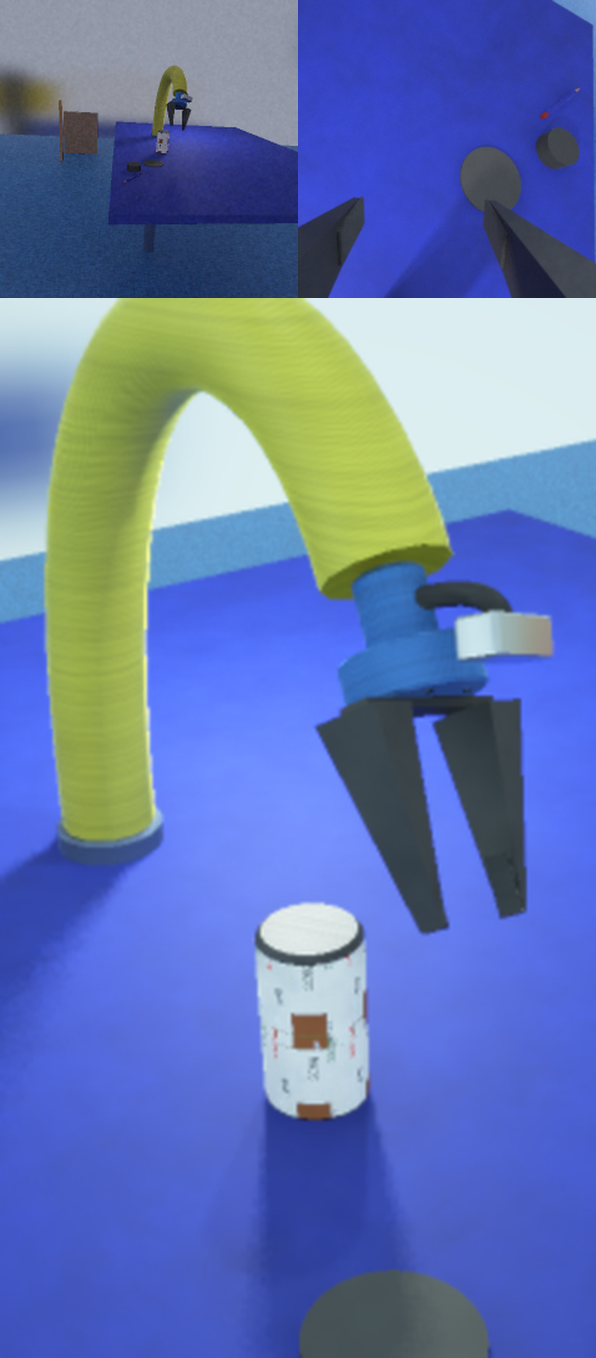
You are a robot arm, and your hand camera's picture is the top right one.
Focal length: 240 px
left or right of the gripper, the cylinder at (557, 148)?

It's right for the cylinder at (557, 148).

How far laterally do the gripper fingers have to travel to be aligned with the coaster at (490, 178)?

About 8.7 cm right.

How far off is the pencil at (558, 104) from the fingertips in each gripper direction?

22.8 cm right, 5.0 cm up and 30.5 cm forward in the gripper frame.

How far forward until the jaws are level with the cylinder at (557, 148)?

Something like 23.2 cm.

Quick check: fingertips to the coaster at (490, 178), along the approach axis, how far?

19.6 cm in the pointing direction.

